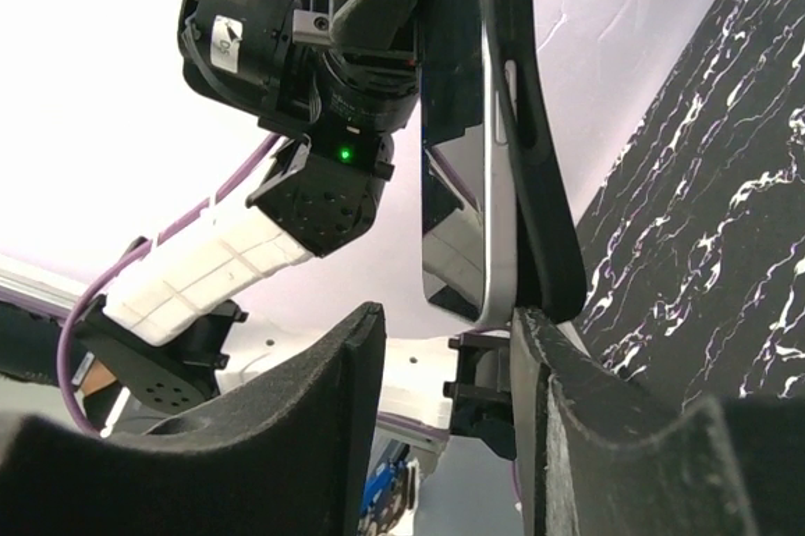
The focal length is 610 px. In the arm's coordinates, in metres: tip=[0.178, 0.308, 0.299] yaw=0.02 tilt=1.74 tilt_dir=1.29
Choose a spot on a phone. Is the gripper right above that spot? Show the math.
Phone: at (493, 183)
Going straight down, the gripper lands: right of the picture
Gap right in the picture ~ 0.035 m, ignoring height (the point only appears left of the landing spot because of the viewpoint)
Gap up in the picture ~ 0.004 m
Picture right, in the arm's axes = (cos(yaw), sin(yaw)) = (cos(0.02), sin(0.02)) = (1.000, 0.020)
Picture up, in the arm's axes = (-sin(yaw), cos(yaw)) = (-0.020, 1.000)
Move = gap right * picture right + gap up * picture up = 0.035 * (1.000, 0.020) + 0.004 * (-0.020, 1.000) = (0.035, 0.005) m
Goal = tip + move = (0.178, 0.308) + (0.035, 0.005) = (0.213, 0.313) m
Length of the move = sqrt(0.035**2 + 0.005**2) = 0.035 m
Lined up (within 0.02 m)? 0.035 >= 0.02, so no
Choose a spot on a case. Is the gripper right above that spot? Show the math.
Case: at (542, 210)
Going straight down, the gripper lands: right of the picture
Gap right in the picture ~ 0.036 m, ignoring height (the point only appears left of the landing spot because of the viewpoint)
Gap up in the picture ~ 0.002 m
Picture right, in the arm's axes = (cos(yaw), sin(yaw)) = (cos(0.02), sin(0.02)) = (1.000, 0.020)
Picture up, in the arm's axes = (-sin(yaw), cos(yaw)) = (-0.020, 1.000)
Move = gap right * picture right + gap up * picture up = 0.036 * (1.000, 0.020) + 0.002 * (-0.020, 1.000) = (0.036, 0.003) m
Goal = tip + move = (0.178, 0.308) + (0.036, 0.003) = (0.214, 0.311) m
Length of the move = sqrt(0.036**2 + 0.003**2) = 0.036 m
Lined up (within 0.02 m)? 0.036 >= 0.02, so no
